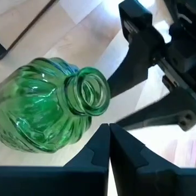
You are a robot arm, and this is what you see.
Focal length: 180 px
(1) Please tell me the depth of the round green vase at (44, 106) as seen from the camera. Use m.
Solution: About 0.107 m.
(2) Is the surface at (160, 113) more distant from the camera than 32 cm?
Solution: Nope.
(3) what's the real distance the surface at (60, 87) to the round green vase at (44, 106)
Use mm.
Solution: About 16 mm.
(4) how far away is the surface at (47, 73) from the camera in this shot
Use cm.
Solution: About 11.5 cm.
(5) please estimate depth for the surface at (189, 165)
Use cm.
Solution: About 36.7 cm.
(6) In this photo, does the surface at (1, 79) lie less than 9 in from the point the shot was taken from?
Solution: Yep.
